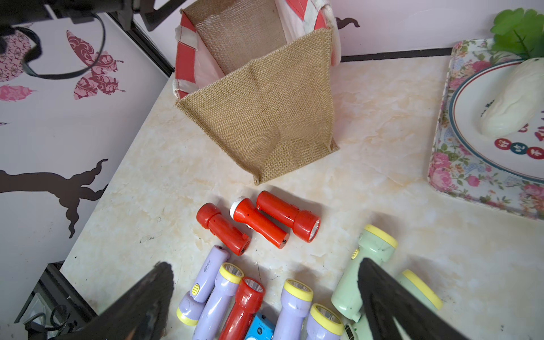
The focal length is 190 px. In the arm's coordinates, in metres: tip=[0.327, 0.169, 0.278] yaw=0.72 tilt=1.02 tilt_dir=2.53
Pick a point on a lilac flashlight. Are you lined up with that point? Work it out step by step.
Lilac flashlight: at (231, 274)
Where the gripper would land if it went straight down: (324, 277)
Offset right in the image ≈ -0.152 m
Offset up in the image ≈ 0.002 m
Image right, in the arm's axes = (cos(yaw), sin(yaw)) = (cos(0.72), sin(0.72)) = (0.752, 0.659)
Image up, in the arm's axes = (-sin(yaw), cos(yaw)) = (-0.659, 0.752)
Move = offset right × image right + offset up × image up = -0.152 × (0.752, 0.659) + 0.002 × (-0.659, 0.752) = (-0.116, -0.099) m
Target = tip + move = (0.327, 0.169) + (-0.116, -0.099) = (0.211, 0.070) m
Distance to move = √((-0.116)² + (-0.099)²) = 0.153 m
Lined up (within 0.02 m)? 0.153 ≥ 0.02, so no
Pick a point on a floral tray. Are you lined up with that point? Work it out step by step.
Floral tray: at (459, 176)
Where the gripper would land if it went straight down: (324, 277)
Offset right in the image ≈ 0.225 m
Offset up in the image ≈ 0.131 m
Image right, in the arm's axes = (cos(yaw), sin(yaw)) = (cos(0.72), sin(0.72)) = (0.752, 0.659)
Image up, in the arm's axes = (-sin(yaw), cos(yaw)) = (-0.659, 0.752)
Move = offset right × image right + offset up × image up = 0.225 × (0.752, 0.659) + 0.131 × (-0.659, 0.752) = (0.083, 0.247) m
Target = tip + move = (0.327, 0.169) + (0.083, 0.247) = (0.410, 0.416) m
Distance to move = √(0.083² + 0.247²) = 0.261 m
Lined up (within 0.02 m)? 0.261 ≥ 0.02, so no
